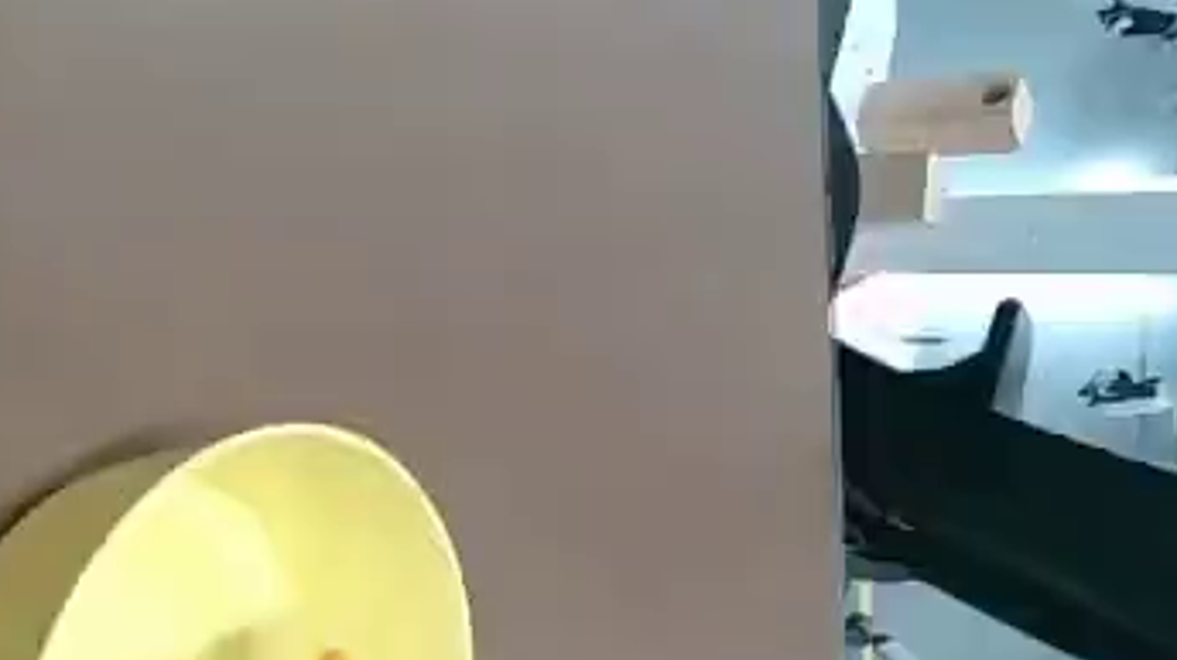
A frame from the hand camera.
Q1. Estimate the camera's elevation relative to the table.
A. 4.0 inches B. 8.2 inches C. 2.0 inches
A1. B. 8.2 inches

